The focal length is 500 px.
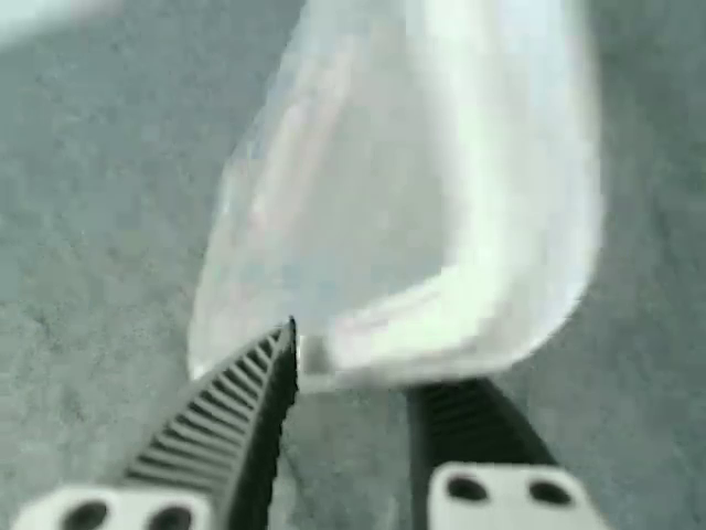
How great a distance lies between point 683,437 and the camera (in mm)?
212

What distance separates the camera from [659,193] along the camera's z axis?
0.796 ft

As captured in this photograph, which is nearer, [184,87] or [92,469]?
[92,469]

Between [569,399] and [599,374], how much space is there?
18 mm

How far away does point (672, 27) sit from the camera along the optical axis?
269 mm

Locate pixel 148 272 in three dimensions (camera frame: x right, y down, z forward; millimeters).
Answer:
(-100, 1, 245)

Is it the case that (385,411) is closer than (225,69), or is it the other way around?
(385,411)

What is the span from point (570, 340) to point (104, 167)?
25.0cm

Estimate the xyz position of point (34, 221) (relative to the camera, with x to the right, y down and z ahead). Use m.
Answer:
(-0.165, -0.026, 0.261)

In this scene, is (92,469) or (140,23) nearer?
(92,469)

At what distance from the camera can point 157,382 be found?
0.230 meters

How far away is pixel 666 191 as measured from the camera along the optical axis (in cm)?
24.3

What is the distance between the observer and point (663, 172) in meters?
0.246

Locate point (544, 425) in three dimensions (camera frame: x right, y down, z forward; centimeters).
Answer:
(8.4, 6.7, 21.6)

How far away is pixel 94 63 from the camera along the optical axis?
28.7 cm

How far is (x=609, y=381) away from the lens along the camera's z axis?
0.220m

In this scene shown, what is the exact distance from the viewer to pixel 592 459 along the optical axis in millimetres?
212

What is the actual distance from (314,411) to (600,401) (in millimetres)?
125

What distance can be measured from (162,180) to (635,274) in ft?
0.779

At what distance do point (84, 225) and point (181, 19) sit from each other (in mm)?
134

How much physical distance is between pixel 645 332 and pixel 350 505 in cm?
15.2
